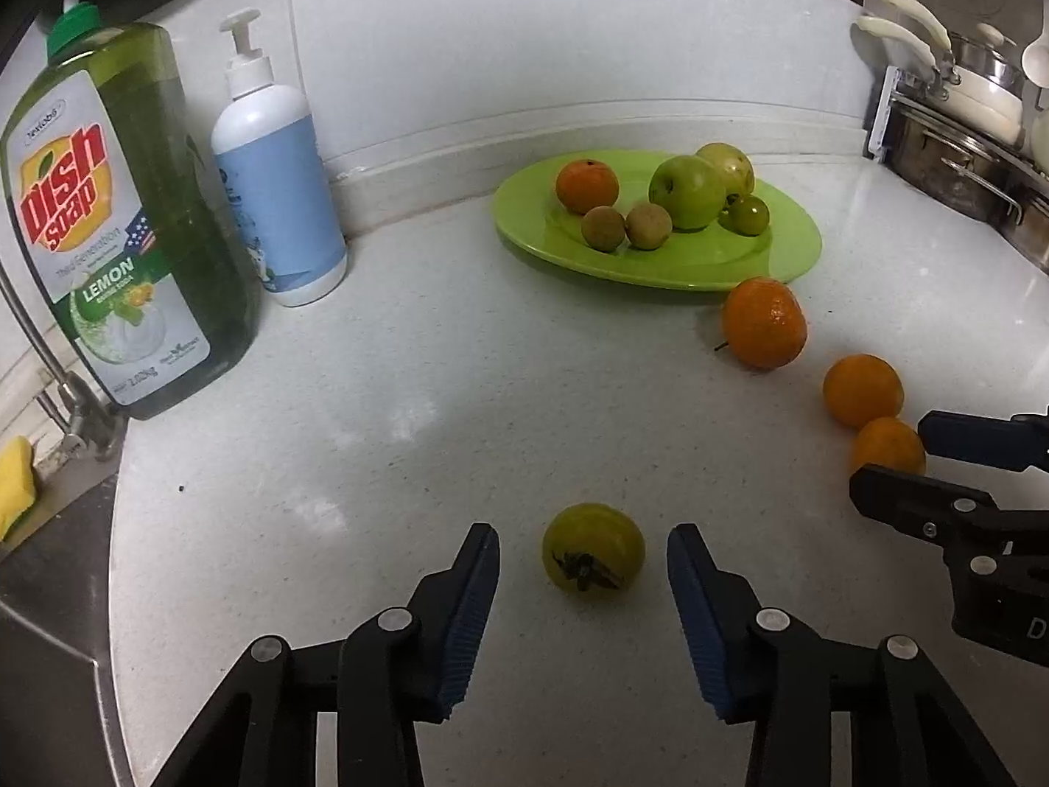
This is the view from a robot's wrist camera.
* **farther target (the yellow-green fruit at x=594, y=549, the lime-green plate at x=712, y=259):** the lime-green plate
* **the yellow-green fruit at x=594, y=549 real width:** 0.029 meters
